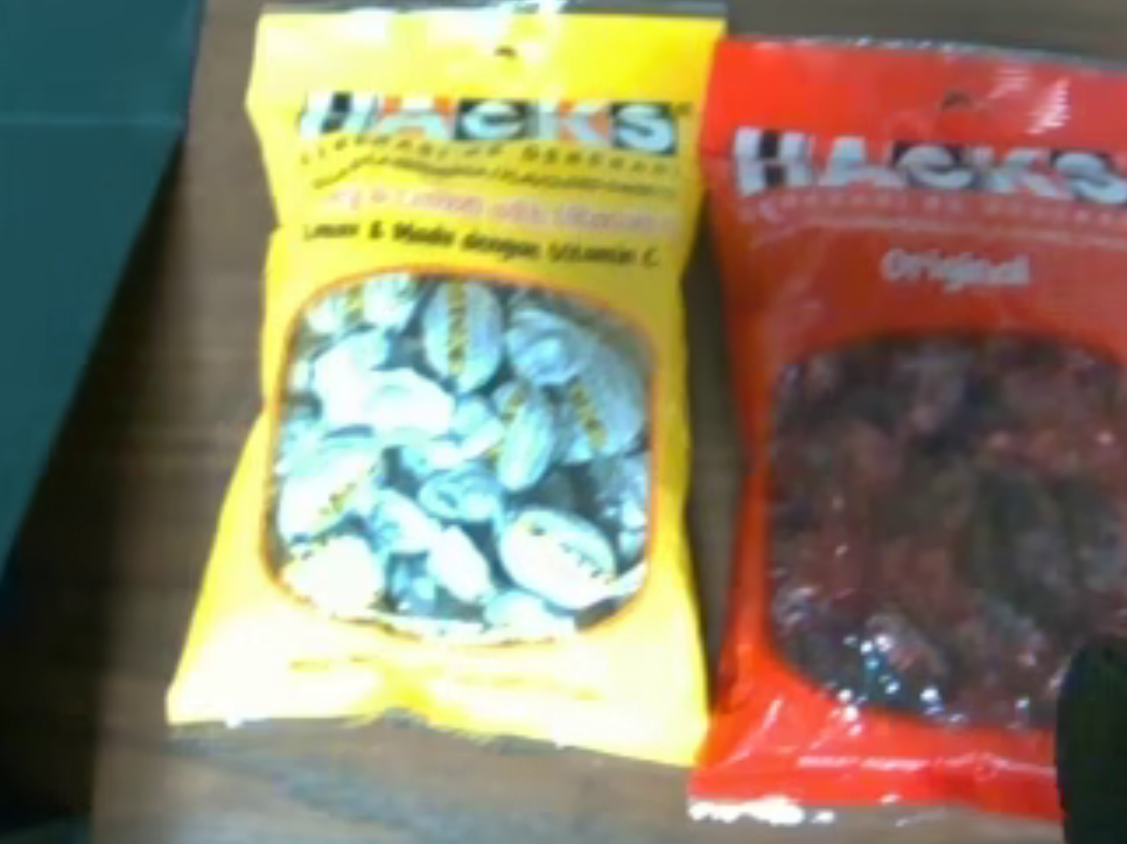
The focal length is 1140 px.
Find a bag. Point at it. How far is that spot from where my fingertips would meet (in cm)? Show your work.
Where the fingertips would meet: at (484, 734), depth ≈ 9.5 cm
Bag: at (943, 180), depth ≈ 25.2 cm
Forward = object depth − fingertip depth = 25.2 − 9.5 = 15.7 cm
Right of the fingertips ≈ 10.2 cm
Down from the fingertips ≈ -6.5 cm
Total distance = √(forward² + right² + down²) = √(15.7² + 10.2² + (-6.5)²) = 19.8 cm
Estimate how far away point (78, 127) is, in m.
0.297
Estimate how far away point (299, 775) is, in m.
0.248
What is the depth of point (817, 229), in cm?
24.5
